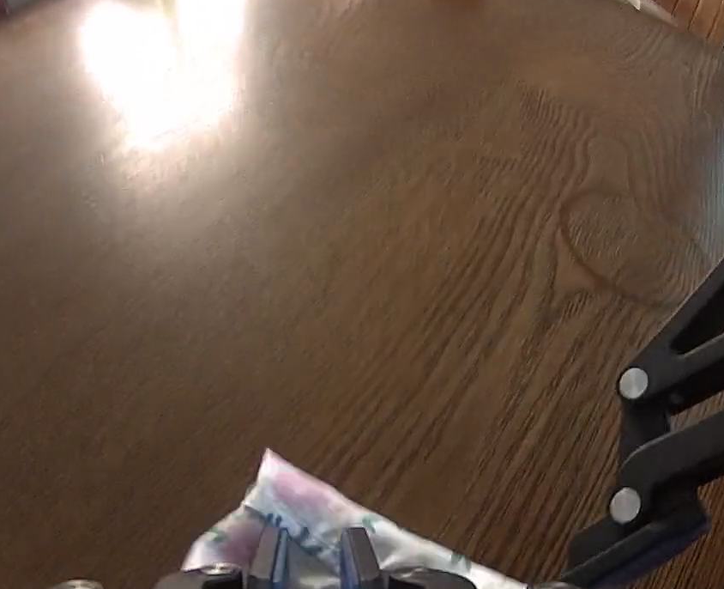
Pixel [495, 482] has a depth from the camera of 195 mm.
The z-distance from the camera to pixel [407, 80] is 354 mm.
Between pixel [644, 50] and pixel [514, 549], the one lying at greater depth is pixel [644, 50].
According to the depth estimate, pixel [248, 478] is 191 mm from the camera.
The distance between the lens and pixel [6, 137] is 312 mm.
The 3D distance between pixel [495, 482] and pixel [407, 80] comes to 243 mm.
